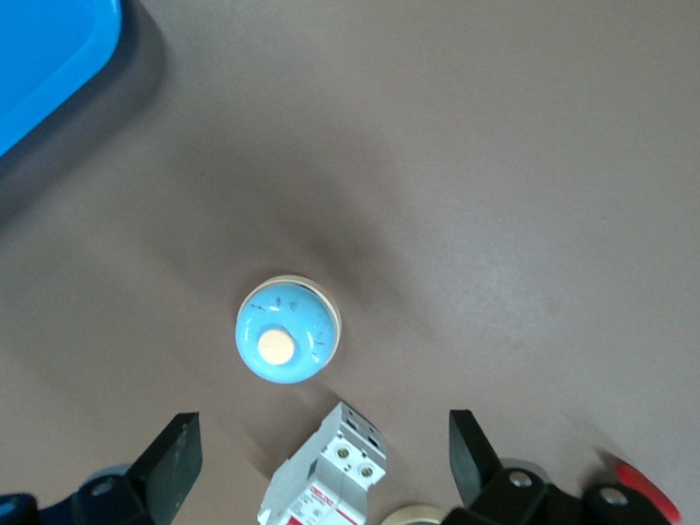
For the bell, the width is 2 inches.
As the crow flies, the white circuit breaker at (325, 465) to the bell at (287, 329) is 3 inches.
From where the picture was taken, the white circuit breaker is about 9 inches away.
